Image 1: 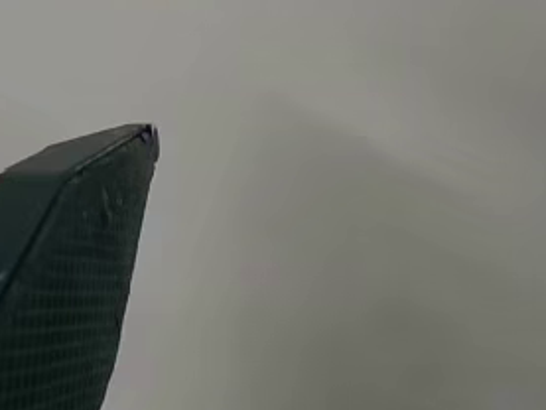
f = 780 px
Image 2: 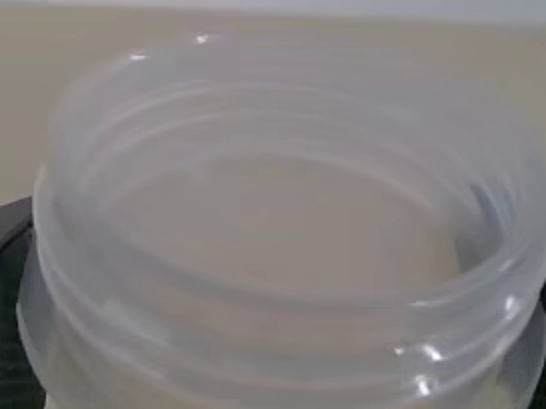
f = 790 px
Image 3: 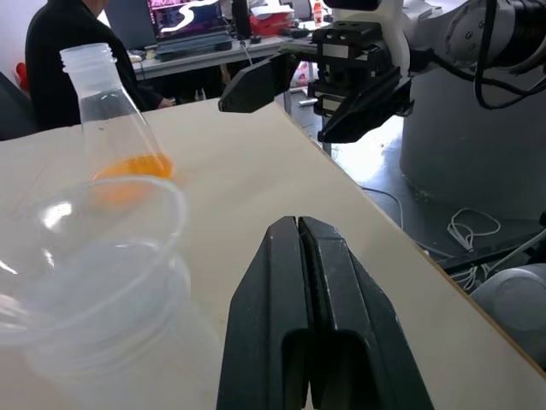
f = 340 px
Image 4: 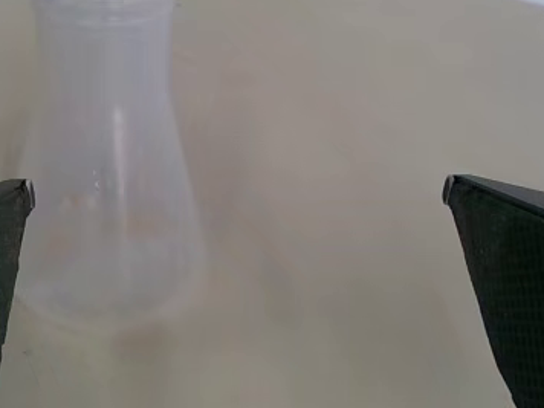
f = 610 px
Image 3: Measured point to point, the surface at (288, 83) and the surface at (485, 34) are 16.6 cm apart.
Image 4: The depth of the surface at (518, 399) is 8.4 cm.
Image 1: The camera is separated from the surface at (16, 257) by 6.7 cm.
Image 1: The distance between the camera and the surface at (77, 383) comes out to 7.9 cm.
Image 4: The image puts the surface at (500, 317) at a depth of 8.9 cm.
